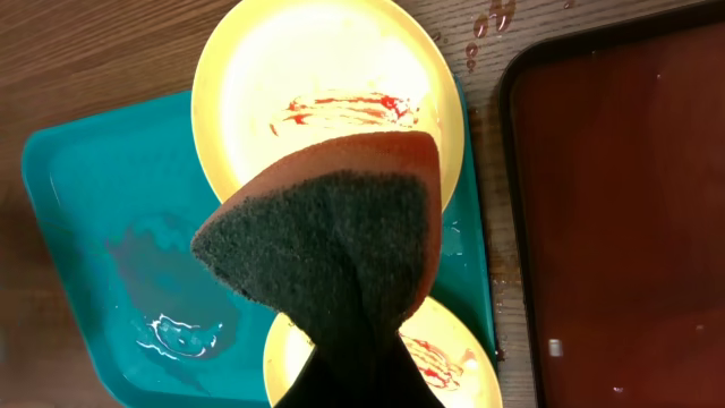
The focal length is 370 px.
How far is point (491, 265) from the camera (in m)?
0.253
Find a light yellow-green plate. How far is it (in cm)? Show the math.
Location: (321, 69)
Opposite edges: (192, 97), (460, 104)
Size in the image = sqrt((460 - 192)^2 + (104 - 97)^2) = 268 px
Actual size ≈ 17.7 cm
Distance = focal length * actual size / size in the image = 370 * 17.7 / 268 = 24.4 cm
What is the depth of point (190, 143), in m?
0.300
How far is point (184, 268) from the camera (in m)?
0.337
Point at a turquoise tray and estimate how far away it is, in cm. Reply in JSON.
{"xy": [125, 200], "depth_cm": 33.8}
